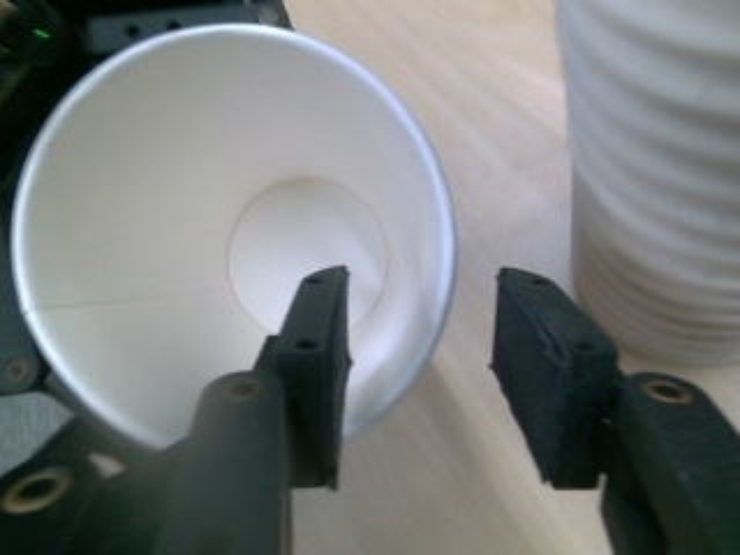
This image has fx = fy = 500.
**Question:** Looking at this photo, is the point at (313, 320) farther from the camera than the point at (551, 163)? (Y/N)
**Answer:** N.

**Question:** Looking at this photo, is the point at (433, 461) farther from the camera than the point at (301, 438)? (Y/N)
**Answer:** Y.

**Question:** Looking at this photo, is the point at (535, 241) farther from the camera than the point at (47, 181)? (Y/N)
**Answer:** Y.

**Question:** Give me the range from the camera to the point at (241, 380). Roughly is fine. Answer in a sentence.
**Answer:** The range from the camera to the point at (241, 380) is 7 cm.

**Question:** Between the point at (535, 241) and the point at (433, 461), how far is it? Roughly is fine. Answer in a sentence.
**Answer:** In the real scene, the point at (433, 461) and the point at (535, 241) are separated by 11 cm, point to point.

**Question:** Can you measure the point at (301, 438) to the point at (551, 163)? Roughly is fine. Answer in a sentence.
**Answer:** The distance from the point at (301, 438) to the point at (551, 163) is 21 cm.

